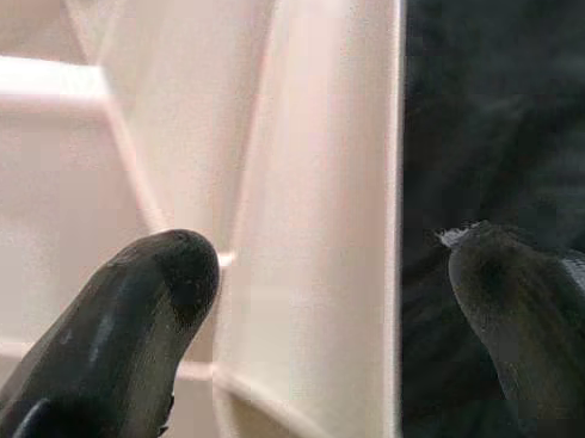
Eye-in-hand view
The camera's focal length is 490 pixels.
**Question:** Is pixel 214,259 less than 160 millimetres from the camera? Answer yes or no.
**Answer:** yes

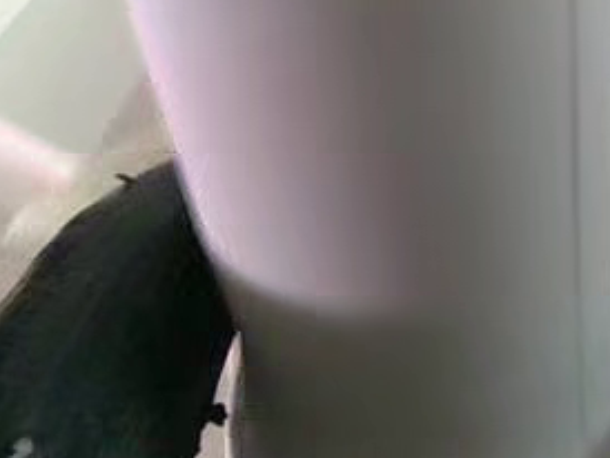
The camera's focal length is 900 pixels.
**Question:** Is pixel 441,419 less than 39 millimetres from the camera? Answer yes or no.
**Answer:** no

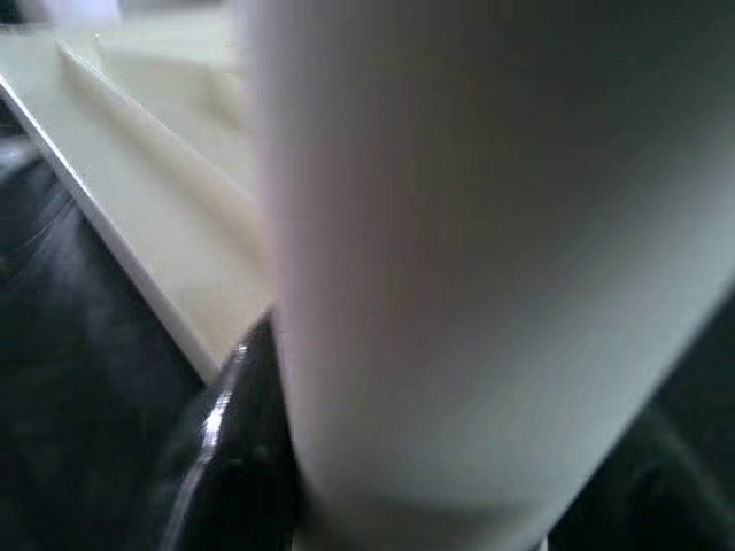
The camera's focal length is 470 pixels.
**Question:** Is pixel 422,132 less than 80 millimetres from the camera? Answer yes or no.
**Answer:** yes

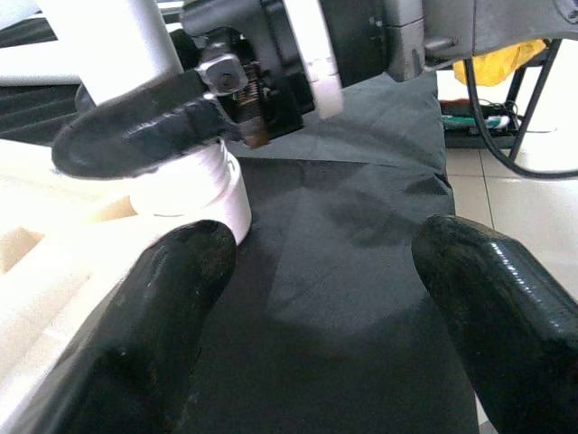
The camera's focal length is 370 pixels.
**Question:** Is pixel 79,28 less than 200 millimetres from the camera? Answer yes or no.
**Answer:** yes

